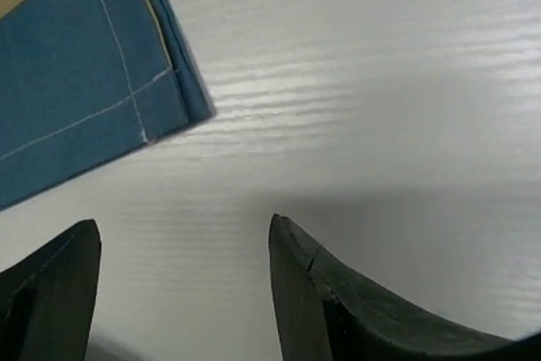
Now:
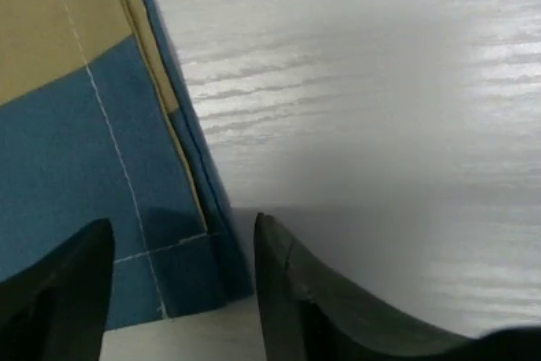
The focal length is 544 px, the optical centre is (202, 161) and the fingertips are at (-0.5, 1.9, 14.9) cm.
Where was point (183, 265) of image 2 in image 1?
[156, 98]
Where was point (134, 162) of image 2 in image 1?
[121, 28]
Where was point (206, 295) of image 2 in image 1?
[174, 117]
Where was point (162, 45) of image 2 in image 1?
out of view
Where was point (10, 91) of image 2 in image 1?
out of view
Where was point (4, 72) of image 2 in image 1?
out of view
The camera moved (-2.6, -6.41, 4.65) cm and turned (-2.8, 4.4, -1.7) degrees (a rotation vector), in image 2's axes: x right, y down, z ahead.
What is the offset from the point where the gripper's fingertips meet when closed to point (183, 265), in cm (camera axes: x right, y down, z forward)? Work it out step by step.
Same point in image 1: (156, 98)
Lens distortion: small
Without the rotation = (156, 98) rotated by (2.8, -4.4, 1.7) degrees = (115, 68)
Parallax in y = 68 - 265 = -197 px
Pixels from centre = 68 - 161 = -93 px
Depth = (focal length · move down - pixels from centre · move ahead) / parallax = (544 · (-6.41) - (-93) · 4.65) / (-197) = (-3487.04 - (-432.45)) / (-197) = -3054.59 / (-197) = 15.5 cm
Right of the camera = (x - centre x) · depth / focal length = (183 - 202) · 15.5 / 544 = -0.5 cm
Down from the camera = (y - centre y) · depth / focal length = (265 - 161) · 15.5 / 544 = 3.0 cm
From the fingertips = (right, down, depth) - fingertips = (-0.5, 3.0, 15.5) - (-0.5, 1.9, 14.9) = (0.0, 1.1, 0.6) cm
Between the fingers? maybe
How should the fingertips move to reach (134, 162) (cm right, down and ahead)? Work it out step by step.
Same point in image 1: (121, 28)
Lens distortion: small
Without the rotation = (121, 28) rotated by (2.8, -4.4, 1.7) degrees = (81, -6)
Parallax in y = -6 - 162 = -168 px
Pixels from centre = -6 - 161 = -167 px
Depth = (focal length · move down - pixels from centre · move ahead) / parallax = (544 · (-6.41) - (-167) · 4.65) / (-168) = (-3487.04 - (-776.55)) / (-168) = -2710.49 / (-168) = 16.1 cm
Right of the camera = (x - centre x) · depth / focal length = (134 - 202) · 16.1 / 544 = -2.0 cm
Down from the camera = (y - centre y) · depth / focal length = (162 - 161) · 16.1 / 544 = 0.0 cm
From the fingertips = (right, down, depth) - fingertips = (-2.0, 0.0, 16.1) - (-0.5, 1.9, 14.9) = (-1.5, -1.9, 1.2) cm
Between the fingers? no
